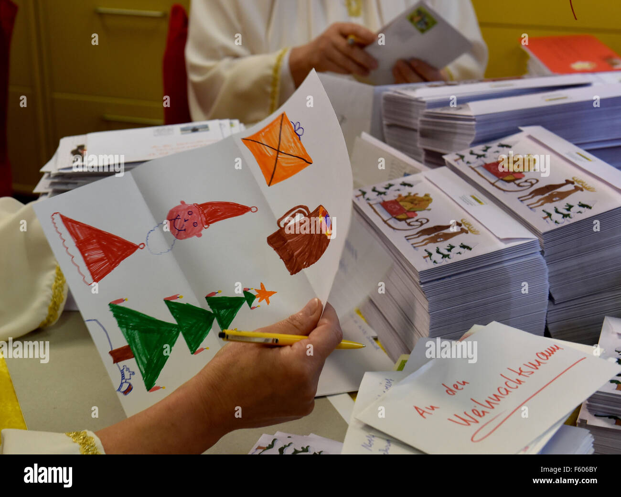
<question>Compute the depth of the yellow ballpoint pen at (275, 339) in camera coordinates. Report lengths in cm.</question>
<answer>Roughly 79.7 cm</answer>
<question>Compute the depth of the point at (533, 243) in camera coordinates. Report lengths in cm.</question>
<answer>Roughly 91.8 cm</answer>
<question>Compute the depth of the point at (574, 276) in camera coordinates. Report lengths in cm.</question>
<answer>Roughly 94.5 cm</answer>
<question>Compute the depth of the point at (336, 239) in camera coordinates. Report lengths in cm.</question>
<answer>Roughly 80.6 cm</answer>
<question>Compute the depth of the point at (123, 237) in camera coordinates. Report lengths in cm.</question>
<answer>Roughly 93.4 cm</answer>
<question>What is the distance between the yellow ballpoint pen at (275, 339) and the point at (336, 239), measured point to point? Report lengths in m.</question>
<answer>Roughly 0.111 m</answer>
